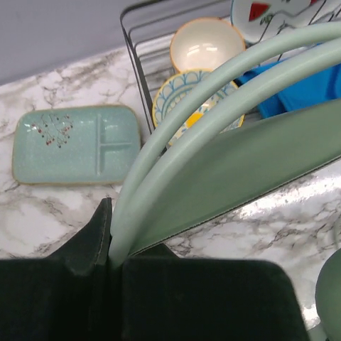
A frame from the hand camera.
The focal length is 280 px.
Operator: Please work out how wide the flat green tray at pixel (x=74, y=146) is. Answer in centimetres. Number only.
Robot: 13.4
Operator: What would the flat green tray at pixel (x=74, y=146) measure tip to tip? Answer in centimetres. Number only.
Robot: 21.9
